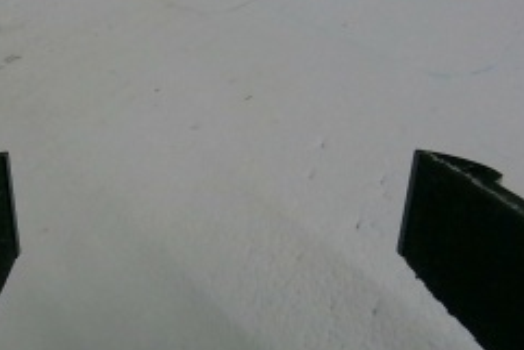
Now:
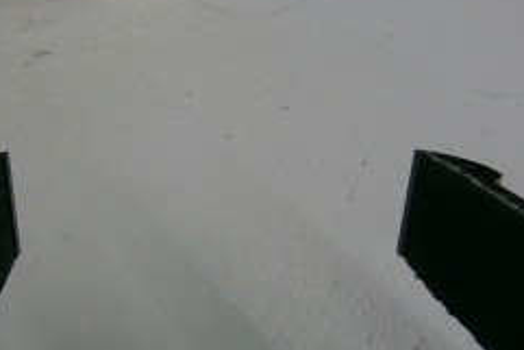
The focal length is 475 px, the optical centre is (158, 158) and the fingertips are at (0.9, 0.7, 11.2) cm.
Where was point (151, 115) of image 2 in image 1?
[121, 111]
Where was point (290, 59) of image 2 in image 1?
[252, 51]
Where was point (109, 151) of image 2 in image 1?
[83, 147]
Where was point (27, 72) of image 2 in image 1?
out of view
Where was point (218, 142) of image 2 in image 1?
[186, 133]
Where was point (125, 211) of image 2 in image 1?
[100, 204]
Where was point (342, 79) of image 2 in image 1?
[302, 68]
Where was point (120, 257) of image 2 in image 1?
[99, 248]
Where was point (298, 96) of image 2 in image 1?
[261, 86]
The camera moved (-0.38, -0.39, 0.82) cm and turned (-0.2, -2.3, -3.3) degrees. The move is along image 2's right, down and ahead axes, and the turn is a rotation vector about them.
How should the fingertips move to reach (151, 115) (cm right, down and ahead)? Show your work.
Same point in image 1: (121, 111)
Lens distortion: small
Without the rotation = (121, 111) rotated by (0.2, 2.3, 3.3) degrees = (143, 108)
Parallax in x = 143 - 151 = -8 px, too small to triangulate
Estimated depth ≈ 21.1 cm
Right of the camera = (x - centre x) * depth / focal length = (151 - 158) * 21.1 / 475 = -0.3 cm
Down from the camera = (y - centre y) * depth / focal length = (115 - 158) * 21.1 / 475 = -1.9 cm
From the fingertips = (right, down, depth) - fingertips = (-0.3, -1.9, 21.1) - (0.9, 0.7, 11.2) = (-1.2, -2.6, 9.9) cm
Between the fingers? no
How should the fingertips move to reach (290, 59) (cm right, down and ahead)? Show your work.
Same point in image 1: (252, 51)
Lens distortion: small
Without the rotation = (252, 51) rotated by (0.2, 2.3, 3.3) degrees = (278, 54)
Parallax in x = 278 - 290 = -12 px
Pixels from centre = 278 - 158 = 120 px
Depth = (focal length * move right - pixels from centre * move ahead) / parallax = (475 * (-0.38) - 120 * 0.82) / (-12) = (-180.5 - 98.4) / (-12) = -278.9 / (-12) = 23.2 cm
Right of the camera = (x - centre x) * depth / focal length = (290 - 158) * 23.2 / 475 = 6.4 cm
Down from the camera = (y - centre y) * depth / focal length = (59 - 158) * 23.2 / 475 = -4.8 cm
From the fingertips = (right, down, depth) - fingertips = (6.4, -4.8, 23.2) - (0.9, 0.7, 11.2) = (5.5, -5.5, 12.0) cm
Between the fingers? no
